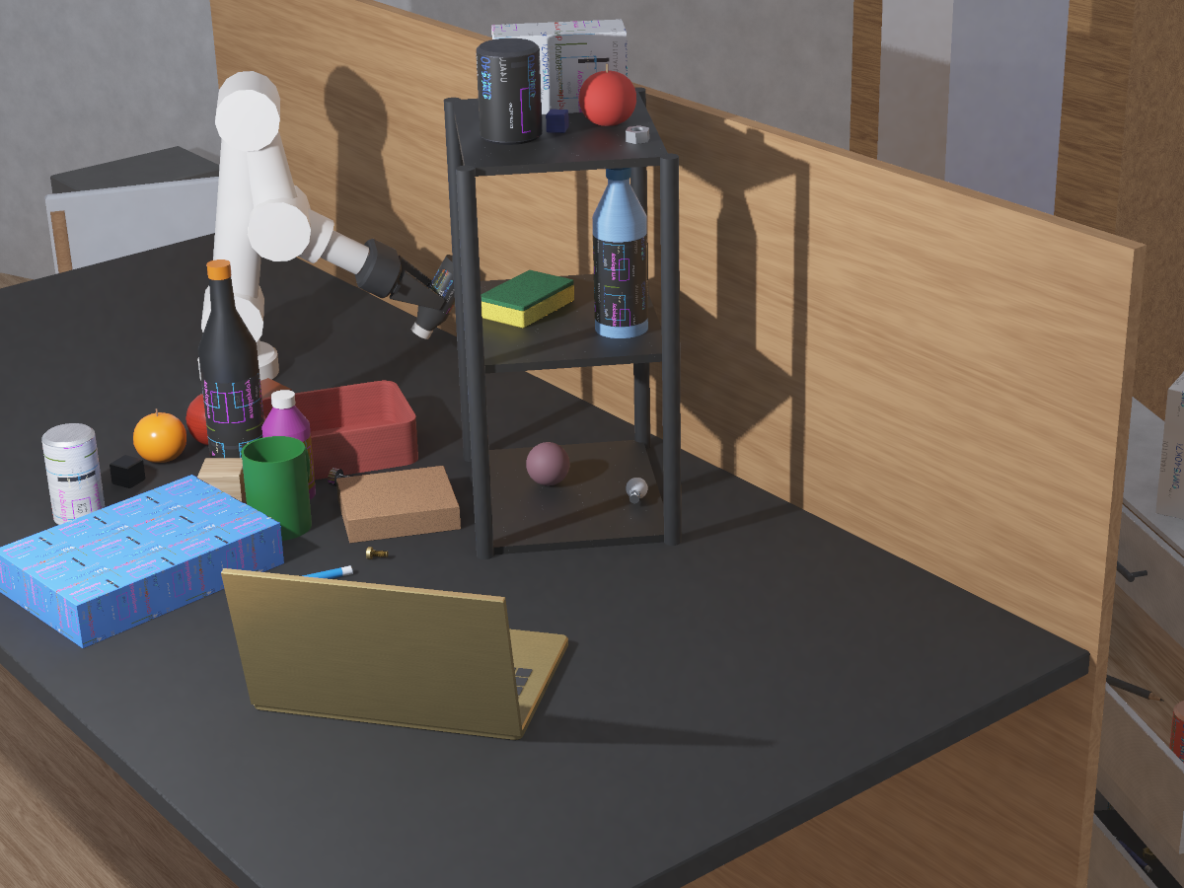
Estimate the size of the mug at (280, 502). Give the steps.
Physical size: about 13.5 cm
Edges: (273, 436), (284, 540)
Apparent size = sqrt((284 - 273)^2 + (540 - 436)^2) = 105 px
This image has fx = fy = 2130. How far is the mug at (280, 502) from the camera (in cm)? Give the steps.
Distance = focal length * physical size / apparent size = 2130 * 13.5 / 105 = 273.9 cm
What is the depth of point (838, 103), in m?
4.672
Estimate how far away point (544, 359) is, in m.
2.534
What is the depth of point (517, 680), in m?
2.341
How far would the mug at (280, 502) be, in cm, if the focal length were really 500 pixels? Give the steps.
Distance = focal length * physical size / apparent size = 500 * 13.5 / 105 = 64.3 cm
